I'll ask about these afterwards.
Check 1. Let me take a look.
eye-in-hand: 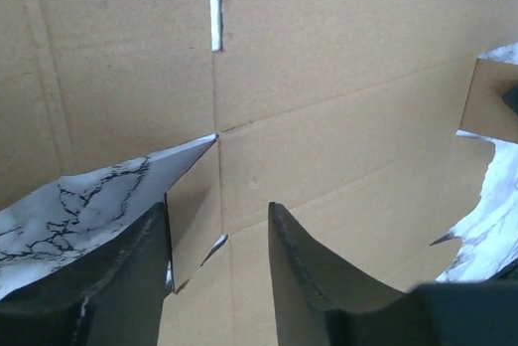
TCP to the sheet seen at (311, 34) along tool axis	6.0 centimeters
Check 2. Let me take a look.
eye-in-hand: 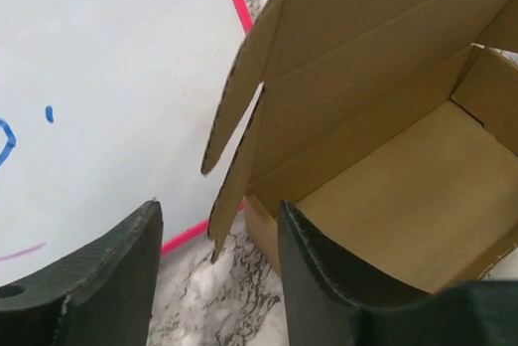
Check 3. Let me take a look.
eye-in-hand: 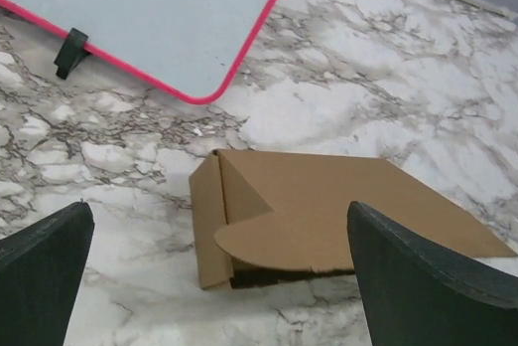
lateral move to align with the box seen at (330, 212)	right 6.6 centimeters
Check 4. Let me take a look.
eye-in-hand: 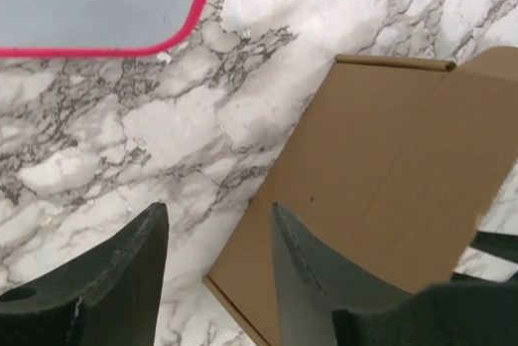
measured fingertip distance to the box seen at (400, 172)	11.6 centimeters
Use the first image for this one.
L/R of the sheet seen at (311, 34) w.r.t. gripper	right
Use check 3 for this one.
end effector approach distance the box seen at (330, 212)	6.6 centimeters
